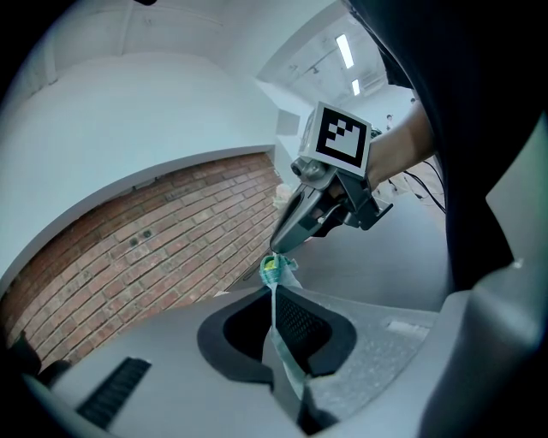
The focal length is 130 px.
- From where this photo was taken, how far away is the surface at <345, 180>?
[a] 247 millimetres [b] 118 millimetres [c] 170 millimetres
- [b] 118 millimetres
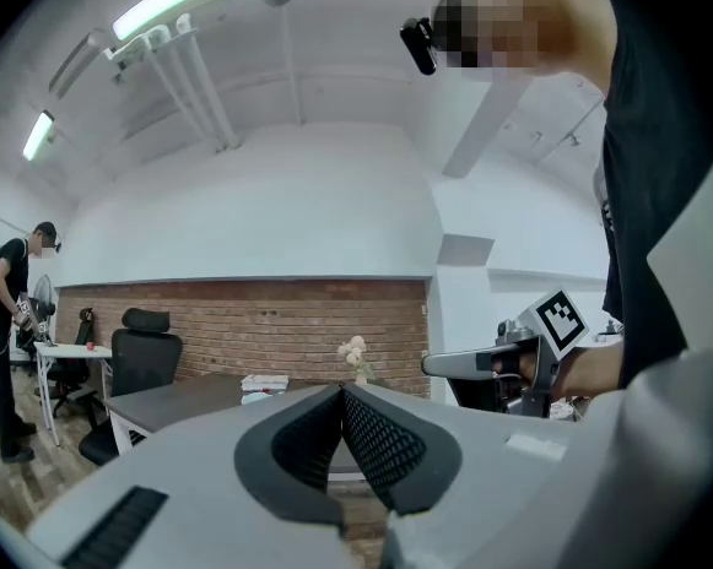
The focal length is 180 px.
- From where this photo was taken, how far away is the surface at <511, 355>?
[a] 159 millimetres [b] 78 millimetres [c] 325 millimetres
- [a] 159 millimetres
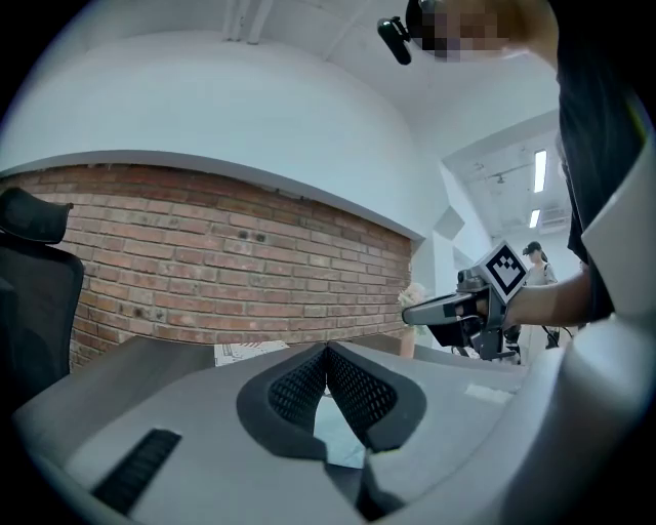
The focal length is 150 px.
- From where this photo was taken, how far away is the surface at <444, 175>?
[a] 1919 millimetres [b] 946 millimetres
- [b] 946 millimetres
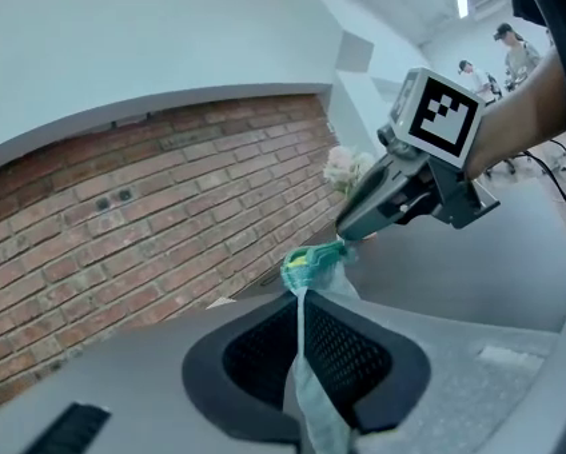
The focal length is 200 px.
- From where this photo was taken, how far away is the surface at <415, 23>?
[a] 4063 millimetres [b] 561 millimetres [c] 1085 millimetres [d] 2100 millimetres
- [d] 2100 millimetres
